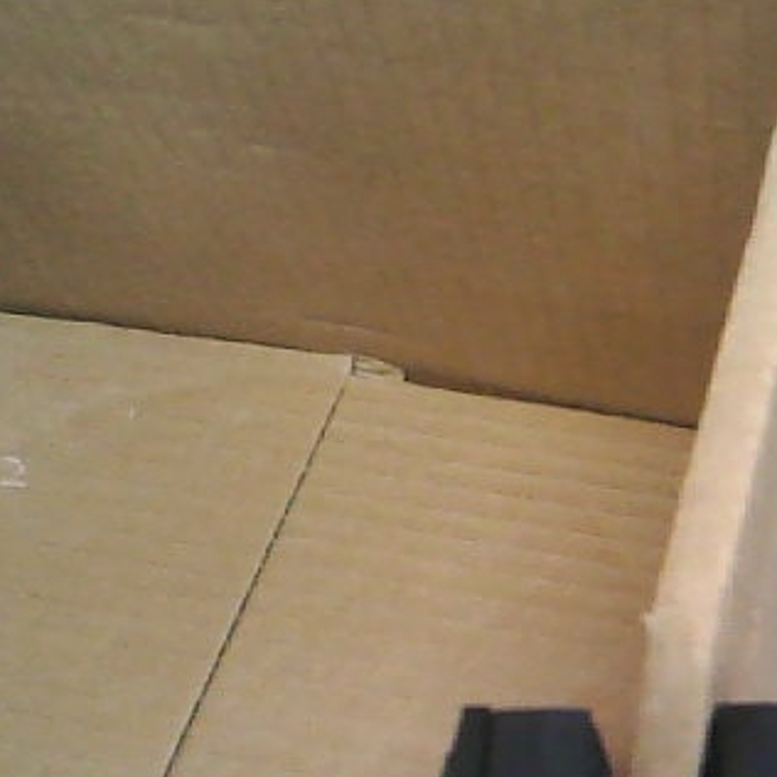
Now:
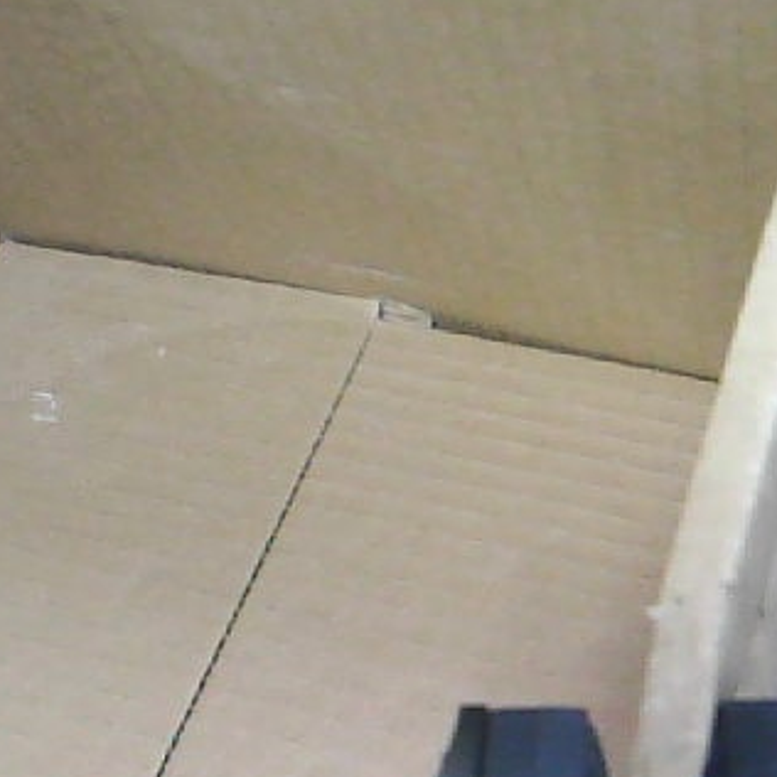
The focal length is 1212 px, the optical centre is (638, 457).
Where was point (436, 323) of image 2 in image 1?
[409, 377]
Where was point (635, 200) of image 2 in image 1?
[610, 251]
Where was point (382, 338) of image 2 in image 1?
[355, 393]
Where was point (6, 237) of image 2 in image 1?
out of view
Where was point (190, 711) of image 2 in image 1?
out of view
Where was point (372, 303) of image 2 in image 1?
[344, 359]
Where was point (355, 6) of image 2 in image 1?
[325, 63]
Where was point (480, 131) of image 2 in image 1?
[453, 185]
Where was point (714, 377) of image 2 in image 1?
[692, 425]
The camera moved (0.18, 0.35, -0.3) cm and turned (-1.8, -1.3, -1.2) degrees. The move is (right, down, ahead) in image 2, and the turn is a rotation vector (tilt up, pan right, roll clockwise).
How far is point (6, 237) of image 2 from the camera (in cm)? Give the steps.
Match in image 1: out of view, so can't triangulate
Depth by eye ≈ 41.9 cm
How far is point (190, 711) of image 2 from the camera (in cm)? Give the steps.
Match in image 1: out of view, so can't triangulate
Depth by eye ≈ 32.4 cm
